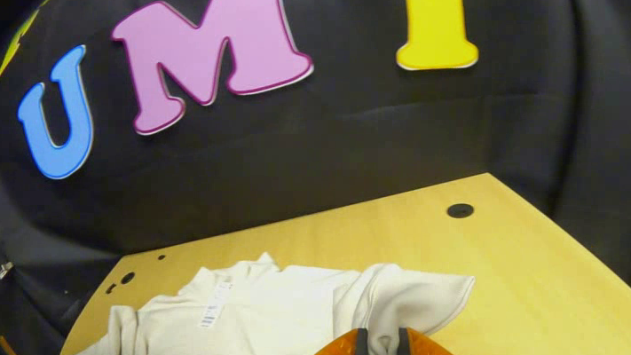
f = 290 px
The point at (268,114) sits 504 mm from the camera.
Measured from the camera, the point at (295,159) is 557 mm away.
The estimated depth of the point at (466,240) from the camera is 383 mm.
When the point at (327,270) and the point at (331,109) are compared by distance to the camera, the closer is the point at (327,270).
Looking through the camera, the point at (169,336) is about 365 mm away.
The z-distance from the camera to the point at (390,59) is 455 mm.
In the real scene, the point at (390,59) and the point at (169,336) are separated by 656 mm, point to point.
